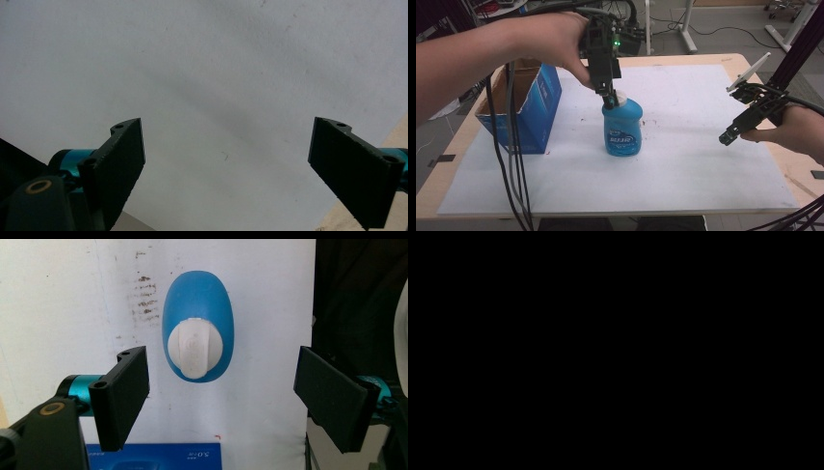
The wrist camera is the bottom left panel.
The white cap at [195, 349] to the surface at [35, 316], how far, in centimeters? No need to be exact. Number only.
32
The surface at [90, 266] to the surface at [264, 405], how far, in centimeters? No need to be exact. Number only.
33
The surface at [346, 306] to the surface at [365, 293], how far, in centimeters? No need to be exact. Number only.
3
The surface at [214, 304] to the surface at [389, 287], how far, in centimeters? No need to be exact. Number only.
30
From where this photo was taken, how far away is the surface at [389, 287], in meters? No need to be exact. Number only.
0.29
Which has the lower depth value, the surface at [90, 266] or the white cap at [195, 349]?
white cap at [195, 349]
